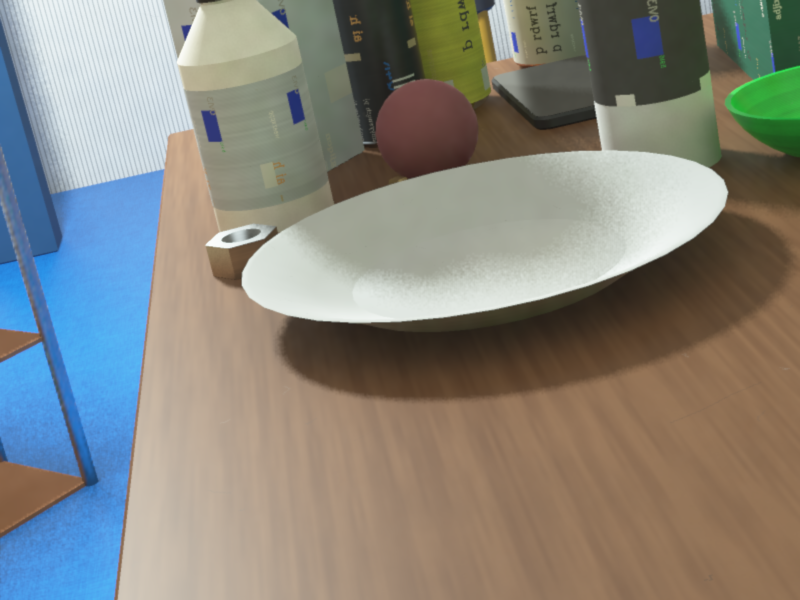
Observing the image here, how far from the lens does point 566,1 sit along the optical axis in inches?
42.96

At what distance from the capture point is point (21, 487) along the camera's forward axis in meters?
2.205

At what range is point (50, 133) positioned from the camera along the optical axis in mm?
3816

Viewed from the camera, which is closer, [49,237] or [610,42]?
[610,42]

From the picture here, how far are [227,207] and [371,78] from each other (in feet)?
0.518

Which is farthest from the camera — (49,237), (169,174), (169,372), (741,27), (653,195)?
(49,237)

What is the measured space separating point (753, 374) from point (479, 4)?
77.78 inches

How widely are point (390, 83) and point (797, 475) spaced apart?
1.749ft

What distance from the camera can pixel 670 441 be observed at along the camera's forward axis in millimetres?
535

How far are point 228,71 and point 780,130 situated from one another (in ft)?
0.921

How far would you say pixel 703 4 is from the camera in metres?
3.885

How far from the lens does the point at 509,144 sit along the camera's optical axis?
0.941m

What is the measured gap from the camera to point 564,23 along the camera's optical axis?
1.095 m

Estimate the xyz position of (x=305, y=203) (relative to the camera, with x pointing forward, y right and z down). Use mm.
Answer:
(867, -51, -52)

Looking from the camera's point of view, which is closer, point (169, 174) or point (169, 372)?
point (169, 372)

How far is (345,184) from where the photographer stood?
931mm

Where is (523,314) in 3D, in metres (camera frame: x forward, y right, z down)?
(0.659, 0.050, 0.006)
